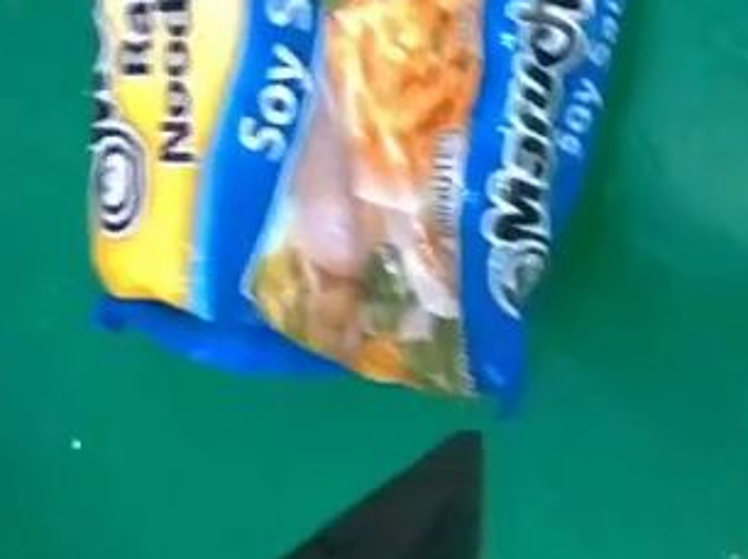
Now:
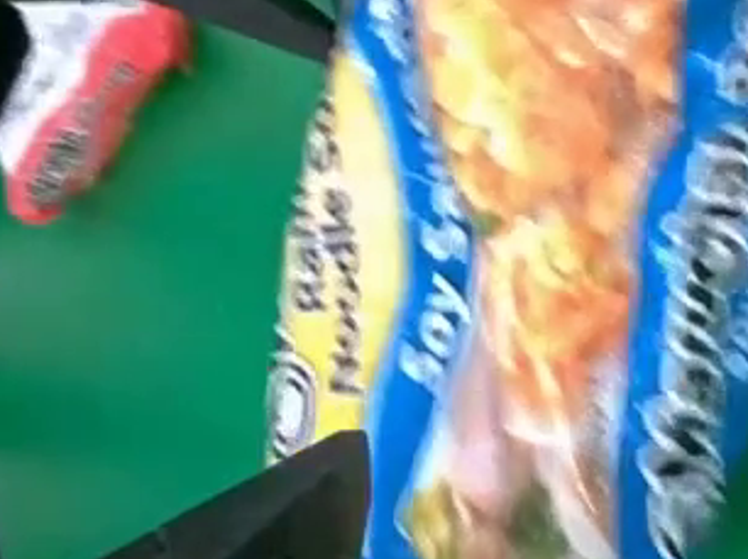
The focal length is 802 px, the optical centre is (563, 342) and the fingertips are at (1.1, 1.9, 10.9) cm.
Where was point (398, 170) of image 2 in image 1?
out of view
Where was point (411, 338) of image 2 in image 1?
[251, 111]
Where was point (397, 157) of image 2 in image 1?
out of view
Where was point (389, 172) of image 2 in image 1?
out of view
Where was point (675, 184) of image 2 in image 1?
out of view
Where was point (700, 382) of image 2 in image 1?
[536, 154]
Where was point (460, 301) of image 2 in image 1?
[304, 71]
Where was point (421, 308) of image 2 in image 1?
[261, 81]
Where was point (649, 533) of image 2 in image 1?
[488, 285]
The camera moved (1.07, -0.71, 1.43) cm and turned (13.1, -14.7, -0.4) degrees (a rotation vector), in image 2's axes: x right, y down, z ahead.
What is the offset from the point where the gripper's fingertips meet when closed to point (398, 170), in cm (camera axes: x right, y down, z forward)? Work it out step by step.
Same point in image 1: out of view, so can't triangulate
Estimated depth ~ 14.2 cm
Right of the camera = (x - centre x) * depth / focal length = (398 - 563) * 14.2 / 802 = -2.9 cm
Down from the camera = (y - centre y) * depth / focal length = (170 - 342) * 14.2 / 802 = -3.0 cm
Offset = (right, down, depth) - fingertips = (-2.9, -3.0, 14.2) - (1.1, 1.9, 10.9) = (-4.0, -4.9, 3.3) cm
Is that point where the fingertips would close? no
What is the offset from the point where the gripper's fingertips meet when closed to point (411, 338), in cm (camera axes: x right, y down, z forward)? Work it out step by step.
Same point in image 1: (251, 111)
Lens distortion: small
With the camera's turn undone = (251, 111) rotated by (-13.1, 14.7, 0.4) degrees = (479, 308)
Parallax in x = 479 - 411 = 68 px
Pixels from centre = 479 - 563 = -84 px
Depth = (focal length * move right - pixels from centre * move ahead) / parallax = (802 * 1.07 - (-84) * 1.43) / 68 = (858.14 - (-120.12)) / 68 = 978.26 / 68 = 14.4 cm
Right of the camera = (x - centre x) * depth / focal length = (411 - 563) * 14.4 / 802 = -2.7 cm
Down from the camera = (y - centre y) * depth / focal length = (338 - 342) * 14.4 / 802 = -0.1 cm
Offset = (right, down, depth) - fingertips = (-2.7, -0.1, 14.4) - (1.1, 1.9, 10.9) = (-3.8, -2.0, 3.5) cm
Is that point where the fingertips would close? no
